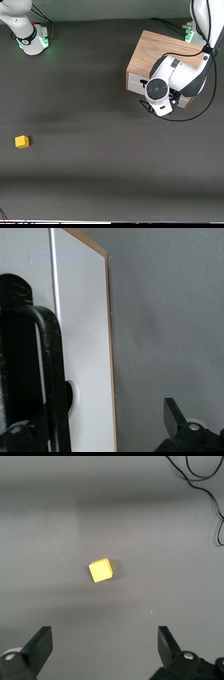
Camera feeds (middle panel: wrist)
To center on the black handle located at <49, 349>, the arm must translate left.
